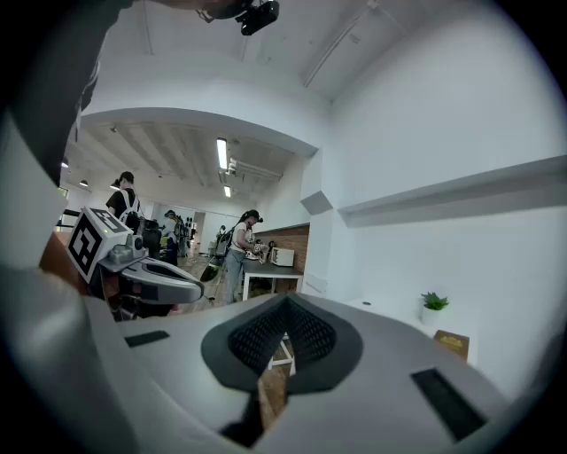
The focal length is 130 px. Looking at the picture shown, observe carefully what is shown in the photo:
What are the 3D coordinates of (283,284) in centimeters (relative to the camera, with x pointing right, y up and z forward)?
(-3.9, -110.8, 240.0)

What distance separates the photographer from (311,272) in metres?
1.309

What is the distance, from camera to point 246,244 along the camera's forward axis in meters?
1.907

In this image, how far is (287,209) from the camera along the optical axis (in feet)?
8.232

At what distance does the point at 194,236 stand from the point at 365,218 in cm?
641.9

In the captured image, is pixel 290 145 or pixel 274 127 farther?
pixel 290 145

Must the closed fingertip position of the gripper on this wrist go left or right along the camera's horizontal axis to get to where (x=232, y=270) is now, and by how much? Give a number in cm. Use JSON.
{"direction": "left", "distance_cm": 73.7}

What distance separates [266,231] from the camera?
4.027 metres

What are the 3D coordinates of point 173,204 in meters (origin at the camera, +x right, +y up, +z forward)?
(-5.163, 0.974, 5.079)

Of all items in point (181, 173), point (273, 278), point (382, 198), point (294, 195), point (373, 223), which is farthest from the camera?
point (181, 173)

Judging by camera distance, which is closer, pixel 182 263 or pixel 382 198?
pixel 382 198

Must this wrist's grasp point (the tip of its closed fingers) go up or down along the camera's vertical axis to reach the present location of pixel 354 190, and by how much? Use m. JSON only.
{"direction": "up", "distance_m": 0.339}

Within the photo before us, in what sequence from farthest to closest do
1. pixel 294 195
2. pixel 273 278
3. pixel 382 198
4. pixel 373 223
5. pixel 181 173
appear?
pixel 181 173 > pixel 273 278 > pixel 294 195 > pixel 373 223 > pixel 382 198

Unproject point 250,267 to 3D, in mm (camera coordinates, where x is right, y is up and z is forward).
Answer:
(-484, -582, 1779)

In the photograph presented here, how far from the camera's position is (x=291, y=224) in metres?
2.220

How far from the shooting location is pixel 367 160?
892 mm

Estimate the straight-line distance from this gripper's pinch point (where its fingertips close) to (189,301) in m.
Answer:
0.130

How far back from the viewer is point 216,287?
8.861 ft

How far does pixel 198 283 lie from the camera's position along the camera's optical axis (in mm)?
156

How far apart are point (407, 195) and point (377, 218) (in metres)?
0.308

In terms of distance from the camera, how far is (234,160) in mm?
2880

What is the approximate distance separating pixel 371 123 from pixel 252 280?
366.8cm

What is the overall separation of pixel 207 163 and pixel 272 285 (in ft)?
14.850

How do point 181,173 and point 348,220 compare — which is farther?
point 181,173

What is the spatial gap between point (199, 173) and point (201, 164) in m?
0.718

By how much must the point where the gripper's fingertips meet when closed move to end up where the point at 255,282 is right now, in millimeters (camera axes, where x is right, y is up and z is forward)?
(-737, -1381, 3068)

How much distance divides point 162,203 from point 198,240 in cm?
253.5
